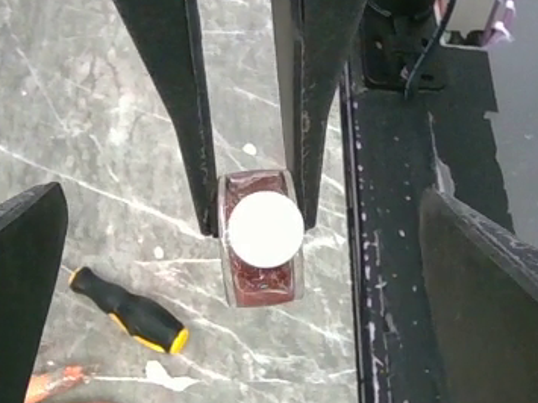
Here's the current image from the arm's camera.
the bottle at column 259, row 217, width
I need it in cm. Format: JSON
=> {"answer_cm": 1.6}
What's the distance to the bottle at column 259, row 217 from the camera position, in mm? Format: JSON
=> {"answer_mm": 132}
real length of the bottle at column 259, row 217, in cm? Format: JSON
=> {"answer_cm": 3.4}
